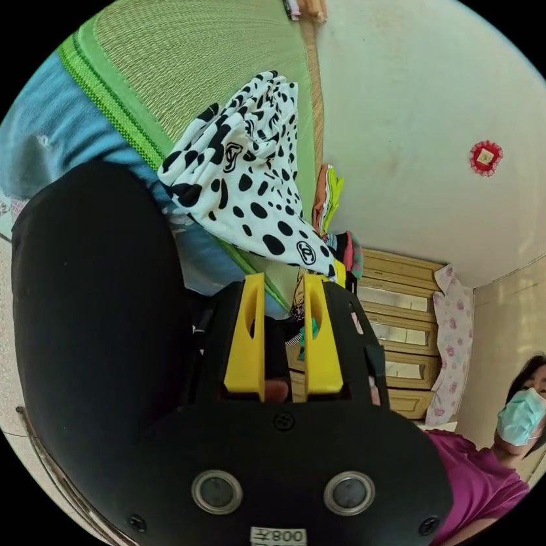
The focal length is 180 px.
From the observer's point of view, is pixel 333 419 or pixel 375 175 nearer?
pixel 333 419

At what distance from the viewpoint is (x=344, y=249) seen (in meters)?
1.753

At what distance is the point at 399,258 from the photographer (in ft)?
6.886

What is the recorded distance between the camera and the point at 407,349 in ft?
5.717

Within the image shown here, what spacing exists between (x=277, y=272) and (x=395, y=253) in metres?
2.293

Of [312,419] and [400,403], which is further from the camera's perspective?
[400,403]

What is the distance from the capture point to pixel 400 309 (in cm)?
191.6

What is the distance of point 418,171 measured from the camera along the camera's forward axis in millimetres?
1022

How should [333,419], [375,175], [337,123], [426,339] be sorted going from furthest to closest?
[426,339]
[375,175]
[337,123]
[333,419]

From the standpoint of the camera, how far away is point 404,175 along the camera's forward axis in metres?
1.118

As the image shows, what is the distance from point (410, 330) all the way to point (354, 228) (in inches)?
56.94

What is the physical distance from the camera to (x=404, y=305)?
6.297 feet

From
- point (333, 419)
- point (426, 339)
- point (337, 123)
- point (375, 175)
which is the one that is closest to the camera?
point (333, 419)

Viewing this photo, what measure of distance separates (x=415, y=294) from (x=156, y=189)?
262.5 cm

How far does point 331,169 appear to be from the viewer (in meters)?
1.211

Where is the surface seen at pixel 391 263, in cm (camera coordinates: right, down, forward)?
(155.0, -14.1, 210.3)

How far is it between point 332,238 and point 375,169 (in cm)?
80.8

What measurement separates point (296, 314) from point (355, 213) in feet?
4.479

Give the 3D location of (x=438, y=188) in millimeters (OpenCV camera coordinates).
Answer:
(1362, -736, 1047)

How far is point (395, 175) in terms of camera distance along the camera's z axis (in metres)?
1.164

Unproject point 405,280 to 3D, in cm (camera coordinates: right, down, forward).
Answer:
(169.7, 7.8, 198.6)

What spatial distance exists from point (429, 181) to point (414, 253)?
1.241 meters

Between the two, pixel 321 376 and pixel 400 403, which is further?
pixel 400 403
